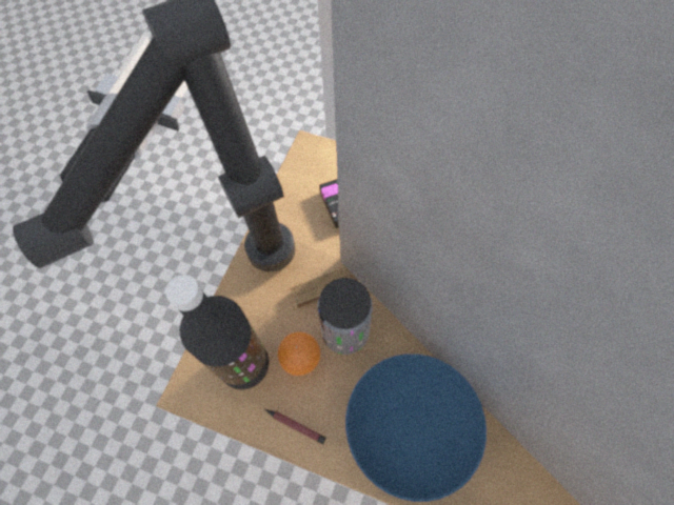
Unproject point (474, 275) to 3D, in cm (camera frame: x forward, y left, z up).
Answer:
(46.8, -13.1, -2.2)

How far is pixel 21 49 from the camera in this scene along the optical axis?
2.03 m

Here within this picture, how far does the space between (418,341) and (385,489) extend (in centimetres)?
21.6

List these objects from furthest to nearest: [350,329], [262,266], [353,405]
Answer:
1. [262,266]
2. [353,405]
3. [350,329]

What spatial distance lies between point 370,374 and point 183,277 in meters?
0.32

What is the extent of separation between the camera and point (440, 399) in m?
0.69

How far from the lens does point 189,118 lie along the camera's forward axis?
184.9 cm

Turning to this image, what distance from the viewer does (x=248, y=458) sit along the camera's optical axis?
132.7 cm

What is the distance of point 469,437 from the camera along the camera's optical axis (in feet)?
2.14

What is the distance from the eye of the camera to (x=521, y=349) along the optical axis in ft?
1.60

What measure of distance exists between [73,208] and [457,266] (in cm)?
43.6

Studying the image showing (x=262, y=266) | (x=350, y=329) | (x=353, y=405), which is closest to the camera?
(x=350, y=329)

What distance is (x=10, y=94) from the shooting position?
1.92 meters

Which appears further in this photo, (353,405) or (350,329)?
(353,405)

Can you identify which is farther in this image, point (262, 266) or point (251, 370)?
point (262, 266)

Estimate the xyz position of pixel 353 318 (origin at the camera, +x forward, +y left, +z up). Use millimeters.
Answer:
(610, -20, -82)

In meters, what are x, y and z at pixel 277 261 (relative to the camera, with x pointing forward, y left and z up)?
(0.762, 0.093, -0.014)

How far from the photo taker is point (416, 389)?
27.51 inches

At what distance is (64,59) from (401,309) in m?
1.97

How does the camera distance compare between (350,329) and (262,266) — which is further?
(262,266)

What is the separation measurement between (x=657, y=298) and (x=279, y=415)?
51.2 cm

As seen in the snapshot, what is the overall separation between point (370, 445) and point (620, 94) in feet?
1.81

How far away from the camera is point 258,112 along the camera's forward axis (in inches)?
73.05
